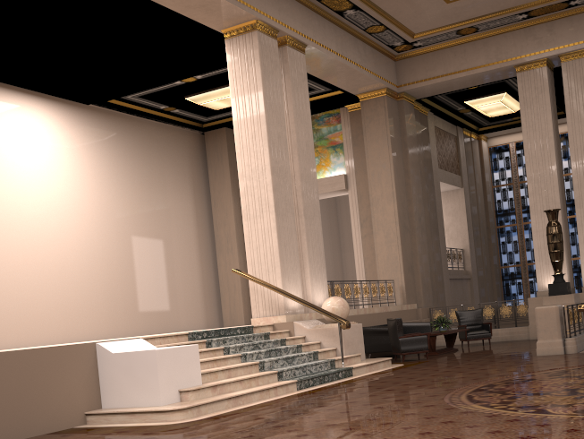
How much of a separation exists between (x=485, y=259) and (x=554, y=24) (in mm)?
8821

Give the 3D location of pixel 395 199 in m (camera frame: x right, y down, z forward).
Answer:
(2.52, -0.48, 19.24)

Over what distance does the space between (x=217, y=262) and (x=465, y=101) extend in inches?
318

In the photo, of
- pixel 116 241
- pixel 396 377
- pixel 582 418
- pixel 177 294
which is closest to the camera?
pixel 582 418

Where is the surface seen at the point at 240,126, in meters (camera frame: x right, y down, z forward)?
(-0.93, -1.65, 14.66)

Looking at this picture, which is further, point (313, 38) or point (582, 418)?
point (313, 38)

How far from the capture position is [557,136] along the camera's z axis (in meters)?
18.5

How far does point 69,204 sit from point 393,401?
37.1 feet

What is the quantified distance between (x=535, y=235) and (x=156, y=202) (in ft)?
30.7

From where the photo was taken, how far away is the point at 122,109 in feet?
63.9

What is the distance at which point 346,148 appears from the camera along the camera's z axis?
68.3ft

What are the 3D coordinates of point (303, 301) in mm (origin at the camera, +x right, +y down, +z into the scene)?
(193, 1361, 13061)

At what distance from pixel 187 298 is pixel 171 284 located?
0.71 meters

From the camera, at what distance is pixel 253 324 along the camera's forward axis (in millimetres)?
14247

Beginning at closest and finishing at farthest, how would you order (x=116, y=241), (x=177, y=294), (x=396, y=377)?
(x=396, y=377) < (x=116, y=241) < (x=177, y=294)

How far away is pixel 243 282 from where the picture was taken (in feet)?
70.5

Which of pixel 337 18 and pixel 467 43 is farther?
pixel 467 43

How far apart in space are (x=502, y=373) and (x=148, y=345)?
473 centimetres

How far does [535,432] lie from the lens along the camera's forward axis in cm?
560

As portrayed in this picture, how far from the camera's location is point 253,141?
47.6 ft

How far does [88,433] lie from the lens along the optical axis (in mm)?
8418

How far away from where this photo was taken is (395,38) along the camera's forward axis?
61.7 ft

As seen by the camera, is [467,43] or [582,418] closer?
[582,418]
